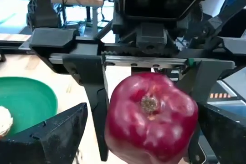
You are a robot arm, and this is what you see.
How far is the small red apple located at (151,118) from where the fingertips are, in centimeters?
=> Straight-line range from the fingertips to the small red apple located at (151,118): 2.6 centimeters.
